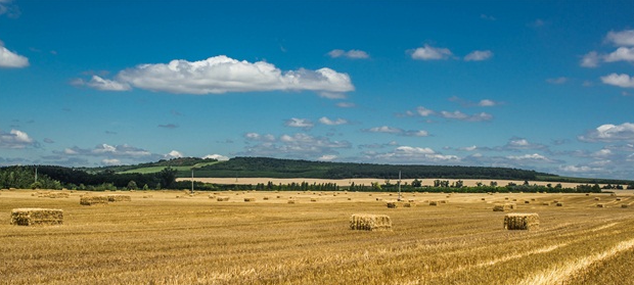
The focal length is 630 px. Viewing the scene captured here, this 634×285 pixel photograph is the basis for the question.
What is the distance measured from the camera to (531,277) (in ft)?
43.8

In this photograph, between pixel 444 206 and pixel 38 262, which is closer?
pixel 38 262

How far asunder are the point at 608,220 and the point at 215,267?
3463 cm

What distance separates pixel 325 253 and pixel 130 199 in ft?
149

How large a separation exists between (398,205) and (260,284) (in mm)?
50768

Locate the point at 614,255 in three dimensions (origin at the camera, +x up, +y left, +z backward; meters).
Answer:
(-3.33, -8.71, -18.61)

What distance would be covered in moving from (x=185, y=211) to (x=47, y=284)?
94.2ft

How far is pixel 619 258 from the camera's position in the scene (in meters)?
17.9

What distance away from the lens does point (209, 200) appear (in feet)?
221

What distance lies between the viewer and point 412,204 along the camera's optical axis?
209 ft

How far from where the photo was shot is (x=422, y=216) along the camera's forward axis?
44.1m

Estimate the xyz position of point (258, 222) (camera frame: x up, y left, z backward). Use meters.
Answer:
(-4.27, 3.15, -33.94)

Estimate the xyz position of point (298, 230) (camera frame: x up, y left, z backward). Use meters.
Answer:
(-3.92, 0.84, -28.27)

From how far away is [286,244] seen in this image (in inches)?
853

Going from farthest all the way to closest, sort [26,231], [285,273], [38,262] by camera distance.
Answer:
1. [26,231]
2. [38,262]
3. [285,273]

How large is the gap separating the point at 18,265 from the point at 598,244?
1796cm

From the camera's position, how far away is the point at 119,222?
31.5 meters

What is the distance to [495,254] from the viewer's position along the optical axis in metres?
18.0

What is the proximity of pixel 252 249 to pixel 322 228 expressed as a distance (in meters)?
10.4

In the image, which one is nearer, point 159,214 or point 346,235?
point 346,235

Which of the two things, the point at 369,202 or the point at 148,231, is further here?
the point at 369,202

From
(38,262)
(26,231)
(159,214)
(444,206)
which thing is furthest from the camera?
(444,206)

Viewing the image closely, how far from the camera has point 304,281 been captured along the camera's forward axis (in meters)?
12.6
